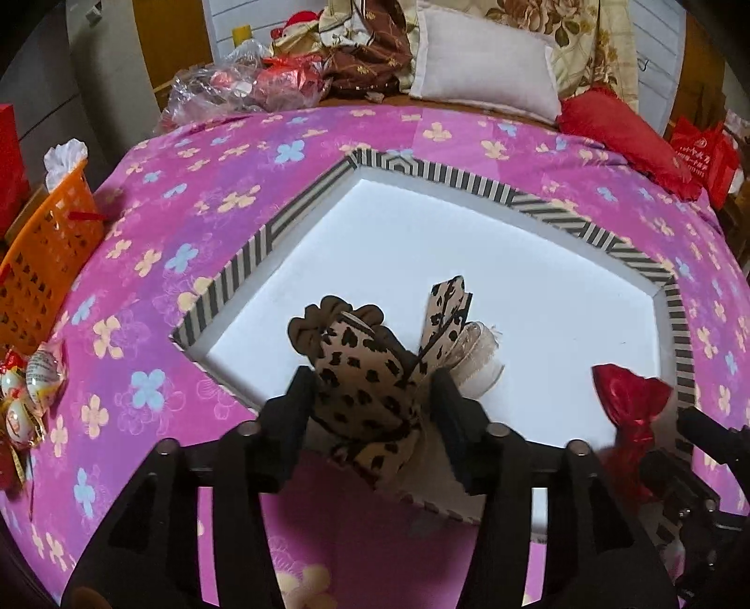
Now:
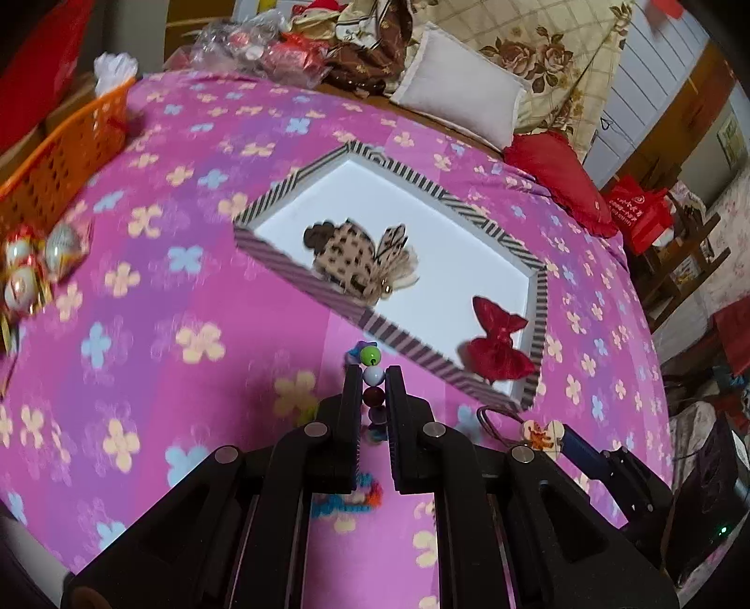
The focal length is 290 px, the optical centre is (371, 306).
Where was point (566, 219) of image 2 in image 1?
[653, 188]
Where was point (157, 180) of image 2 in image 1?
[126, 273]
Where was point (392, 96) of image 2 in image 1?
[410, 91]
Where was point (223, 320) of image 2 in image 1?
hidden
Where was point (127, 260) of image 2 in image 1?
[96, 391]
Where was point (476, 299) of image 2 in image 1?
[597, 370]
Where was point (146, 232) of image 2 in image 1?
[110, 352]
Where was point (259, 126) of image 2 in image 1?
[242, 168]
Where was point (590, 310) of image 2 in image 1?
[714, 313]
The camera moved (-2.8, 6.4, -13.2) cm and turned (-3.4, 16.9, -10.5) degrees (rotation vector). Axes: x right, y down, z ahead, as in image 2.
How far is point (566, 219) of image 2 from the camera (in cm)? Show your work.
Same point in image 1: (653, 188)
Lens distortion: too large to triangulate
Estimated depth ≈ 59.1 cm
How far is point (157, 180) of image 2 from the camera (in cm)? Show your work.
Same point in image 1: (126, 273)
Lens distortion: too large to triangulate
Estimated depth ≈ 27.0 cm
